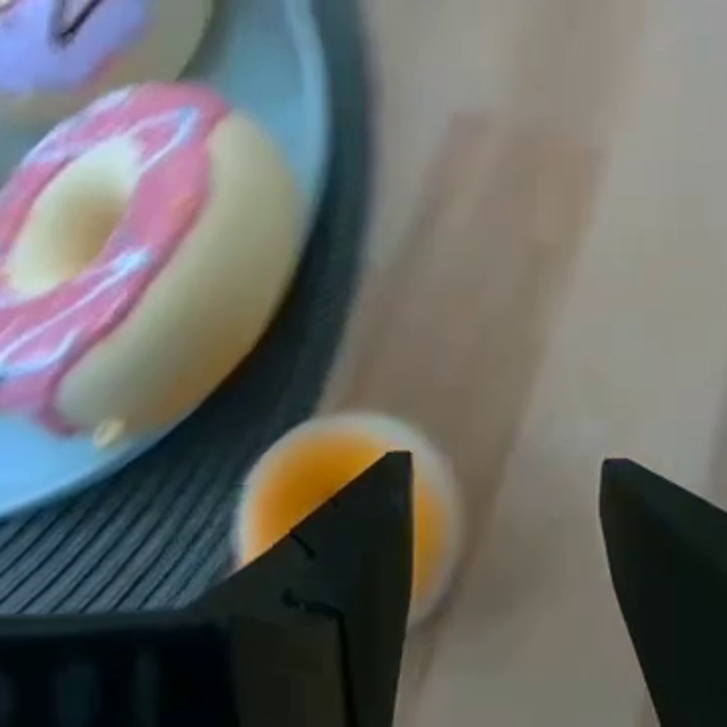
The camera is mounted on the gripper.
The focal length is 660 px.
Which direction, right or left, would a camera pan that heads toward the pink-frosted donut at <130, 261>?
left
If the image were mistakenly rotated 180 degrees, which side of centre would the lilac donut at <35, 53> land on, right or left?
right
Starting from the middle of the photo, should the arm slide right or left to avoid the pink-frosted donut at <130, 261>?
right
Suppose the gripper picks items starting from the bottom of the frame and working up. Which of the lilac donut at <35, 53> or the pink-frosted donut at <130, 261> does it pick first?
the pink-frosted donut
